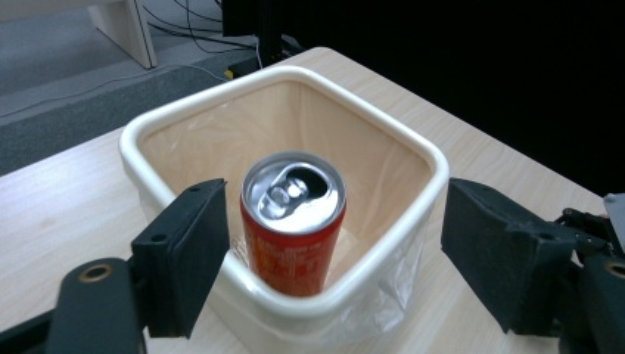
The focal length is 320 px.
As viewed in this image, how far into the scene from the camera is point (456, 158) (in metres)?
0.438

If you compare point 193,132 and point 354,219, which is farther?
point 354,219

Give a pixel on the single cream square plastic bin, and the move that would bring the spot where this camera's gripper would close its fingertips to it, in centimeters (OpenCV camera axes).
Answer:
(183, 111), offset (-9.3, -5.0, 9.3)

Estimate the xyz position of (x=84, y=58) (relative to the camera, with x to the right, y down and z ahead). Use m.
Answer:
(-1.120, -0.585, 1.559)

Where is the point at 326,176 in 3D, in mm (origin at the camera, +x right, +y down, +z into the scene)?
(8, -1, 174)

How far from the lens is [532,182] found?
0.425 m

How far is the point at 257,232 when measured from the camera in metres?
0.156

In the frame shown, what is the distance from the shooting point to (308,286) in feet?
0.615

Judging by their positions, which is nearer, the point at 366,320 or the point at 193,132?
the point at 366,320

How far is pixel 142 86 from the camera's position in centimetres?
147.1

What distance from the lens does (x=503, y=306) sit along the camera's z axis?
0.073 metres

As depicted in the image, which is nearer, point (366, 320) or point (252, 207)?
point (252, 207)

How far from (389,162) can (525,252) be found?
0.596 ft

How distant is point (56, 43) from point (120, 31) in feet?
1.158

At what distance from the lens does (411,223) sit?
0.169 metres

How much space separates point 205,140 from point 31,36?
6.732 feet

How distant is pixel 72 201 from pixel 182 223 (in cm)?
32.3

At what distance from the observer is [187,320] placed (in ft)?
0.232
